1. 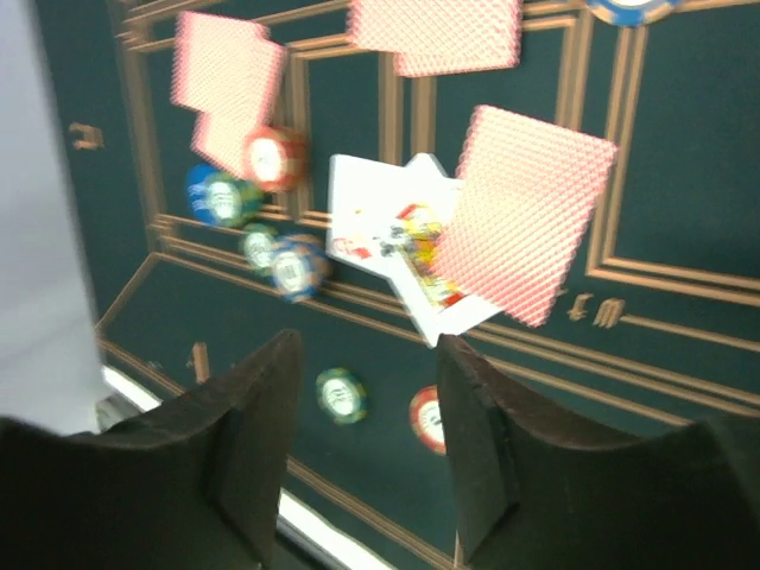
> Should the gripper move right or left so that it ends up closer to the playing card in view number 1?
right
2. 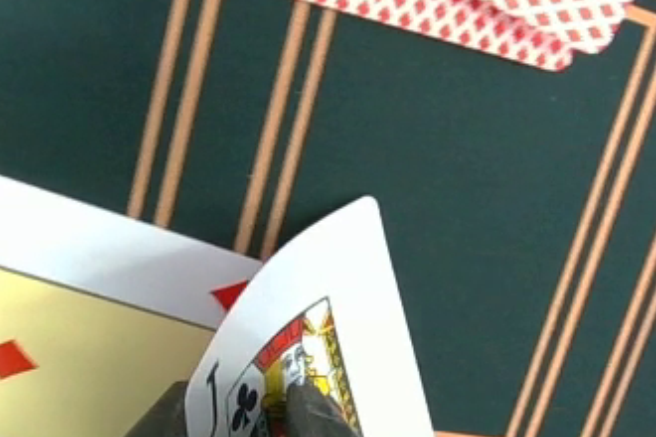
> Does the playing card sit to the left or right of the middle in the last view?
left
